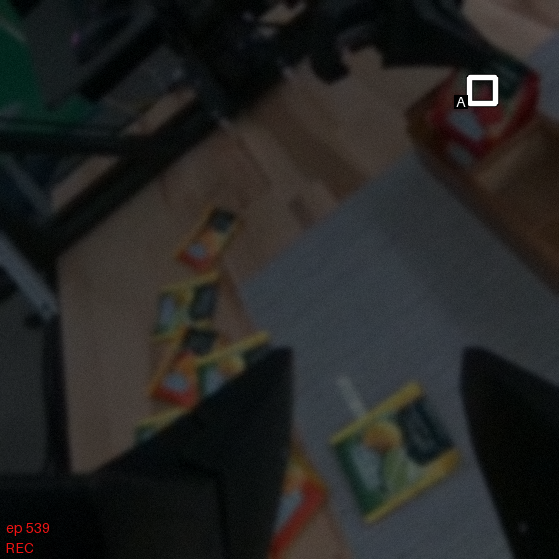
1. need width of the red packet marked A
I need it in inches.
The true width of the red packet marked A is 2.6 inches.
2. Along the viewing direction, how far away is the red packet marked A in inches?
From the look of it, the red packet marked A is 14.8 inches from the camera.
